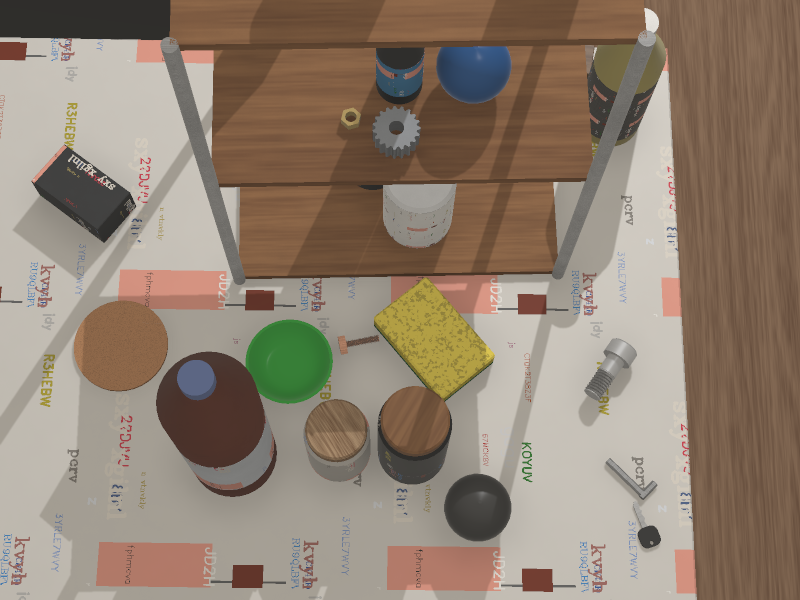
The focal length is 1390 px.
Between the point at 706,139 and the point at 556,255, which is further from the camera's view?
the point at 706,139

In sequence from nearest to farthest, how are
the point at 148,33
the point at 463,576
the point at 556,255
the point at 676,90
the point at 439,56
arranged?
the point at 439,56 → the point at 463,576 → the point at 556,255 → the point at 148,33 → the point at 676,90

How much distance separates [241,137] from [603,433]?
49.1 cm

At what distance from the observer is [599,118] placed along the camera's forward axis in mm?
1476

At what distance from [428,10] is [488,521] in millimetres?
551

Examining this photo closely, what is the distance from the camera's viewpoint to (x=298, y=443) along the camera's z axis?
1.42 metres

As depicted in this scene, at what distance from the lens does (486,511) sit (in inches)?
52.76

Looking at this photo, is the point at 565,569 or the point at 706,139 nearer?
the point at 565,569

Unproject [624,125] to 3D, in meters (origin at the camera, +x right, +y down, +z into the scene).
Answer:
(0.240, -0.186, 1.480)

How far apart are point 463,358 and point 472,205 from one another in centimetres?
17.7

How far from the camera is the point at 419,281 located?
1455 mm

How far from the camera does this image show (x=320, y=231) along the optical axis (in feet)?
4.87

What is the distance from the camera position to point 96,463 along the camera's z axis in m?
1.42

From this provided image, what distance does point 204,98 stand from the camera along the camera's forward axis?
154.1cm

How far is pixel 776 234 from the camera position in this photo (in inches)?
92.10

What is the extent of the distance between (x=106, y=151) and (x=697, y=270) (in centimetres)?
114.9

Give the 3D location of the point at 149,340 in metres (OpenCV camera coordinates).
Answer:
(-0.262, 0.042, 1.451)
